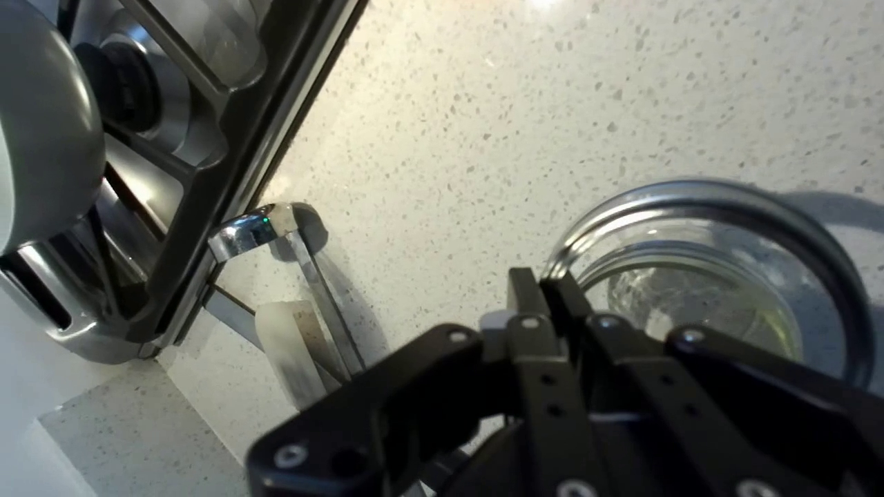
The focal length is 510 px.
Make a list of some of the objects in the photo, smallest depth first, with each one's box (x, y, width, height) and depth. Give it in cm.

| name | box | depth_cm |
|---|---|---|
| grey pot | [0, 0, 105, 254] | 30.1 |
| gas stove | [0, 0, 365, 363] | 39.4 |

